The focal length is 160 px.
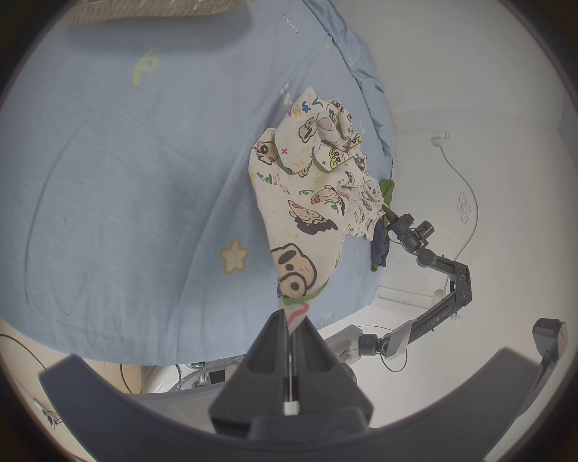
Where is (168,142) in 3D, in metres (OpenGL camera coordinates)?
(-0.102, 0.075, -0.101)

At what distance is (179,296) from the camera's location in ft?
0.389

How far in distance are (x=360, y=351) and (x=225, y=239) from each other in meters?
0.596

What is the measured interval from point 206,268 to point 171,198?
2.84 inches

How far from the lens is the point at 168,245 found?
0.111 metres

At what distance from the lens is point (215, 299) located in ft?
0.482

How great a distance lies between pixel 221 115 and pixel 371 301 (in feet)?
3.490

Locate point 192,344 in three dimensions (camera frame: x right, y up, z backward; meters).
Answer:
(-0.100, -0.118, -0.125)

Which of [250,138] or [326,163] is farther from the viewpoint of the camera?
[326,163]

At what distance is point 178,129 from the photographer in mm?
105

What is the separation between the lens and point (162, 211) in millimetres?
106

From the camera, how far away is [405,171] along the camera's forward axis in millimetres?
1011

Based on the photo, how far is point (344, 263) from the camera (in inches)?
16.15

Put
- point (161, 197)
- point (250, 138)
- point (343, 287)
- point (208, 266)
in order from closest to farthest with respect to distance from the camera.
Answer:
point (161, 197) < point (208, 266) < point (250, 138) < point (343, 287)

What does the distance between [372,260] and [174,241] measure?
2.492ft

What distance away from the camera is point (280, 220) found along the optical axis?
114 millimetres

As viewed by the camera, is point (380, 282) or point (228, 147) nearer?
point (228, 147)

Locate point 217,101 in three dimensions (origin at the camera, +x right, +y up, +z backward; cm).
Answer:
(-7.4, 13.5, -12.5)

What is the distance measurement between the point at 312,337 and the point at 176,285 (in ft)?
0.405

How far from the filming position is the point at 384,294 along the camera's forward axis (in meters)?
0.882

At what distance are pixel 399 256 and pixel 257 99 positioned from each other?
1.115 metres

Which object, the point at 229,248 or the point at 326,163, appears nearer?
the point at 229,248

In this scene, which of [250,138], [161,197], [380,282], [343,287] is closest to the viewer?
[161,197]
